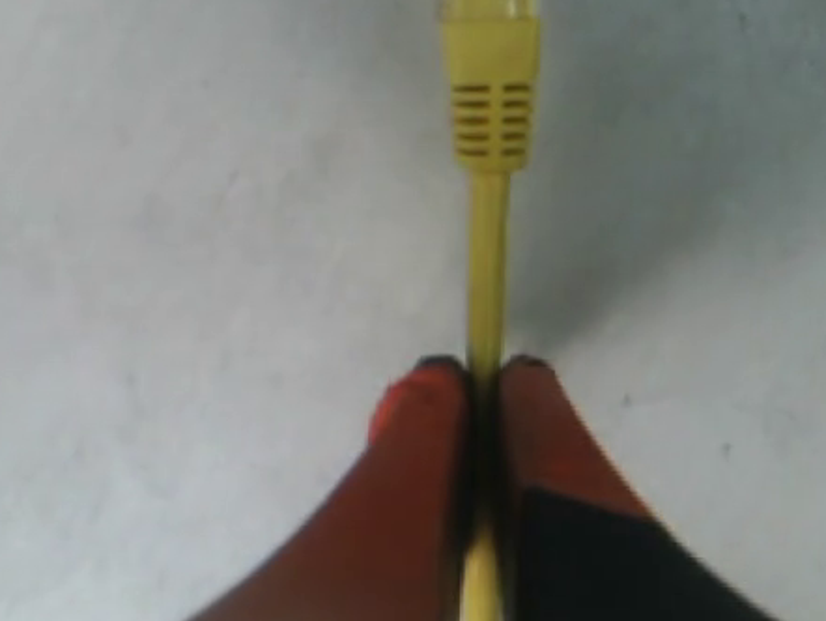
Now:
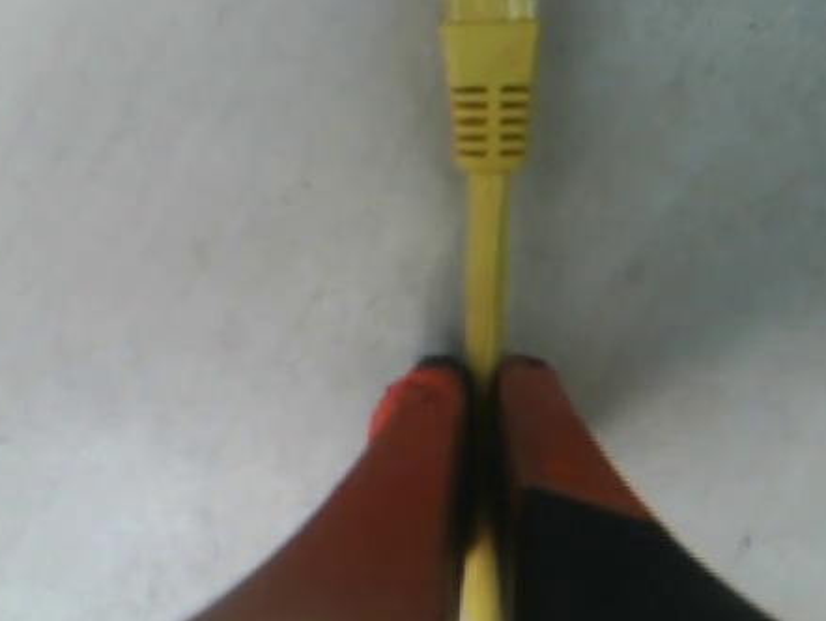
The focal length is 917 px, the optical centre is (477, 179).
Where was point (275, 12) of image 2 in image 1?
out of view
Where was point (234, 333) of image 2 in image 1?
[152, 206]
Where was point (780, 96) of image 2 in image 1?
out of view
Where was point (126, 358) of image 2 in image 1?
[49, 227]
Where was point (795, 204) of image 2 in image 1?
[673, 94]
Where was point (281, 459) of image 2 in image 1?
[197, 323]
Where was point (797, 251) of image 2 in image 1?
[674, 137]
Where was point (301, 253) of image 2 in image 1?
[216, 131]
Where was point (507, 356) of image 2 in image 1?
moved
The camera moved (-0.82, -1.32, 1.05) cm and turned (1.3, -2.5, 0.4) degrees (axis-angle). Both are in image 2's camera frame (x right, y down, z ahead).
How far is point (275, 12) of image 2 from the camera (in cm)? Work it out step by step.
Match in image 1: out of view, so can't triangulate
Estimated depth ≈ 11.9 cm
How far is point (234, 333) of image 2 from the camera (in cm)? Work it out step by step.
Match in image 1: (152, 206)
Lens distortion: small
Without the rotation = (152, 206) rotated by (-1.3, 2.5, -0.4) degrees = (196, 228)
Shift in y = 228 - 333 = -105 px
Pixels from centre = 228 - 179 = 49 px
Depth = (focal length * move down - pixels from centre * move ahead) / shift = (917 * (-1.32) - 49 * 1.05) / (-105) = (-1210.44 - 51.45) / (-105) = -1261.89 / (-105) = 12.0 cm
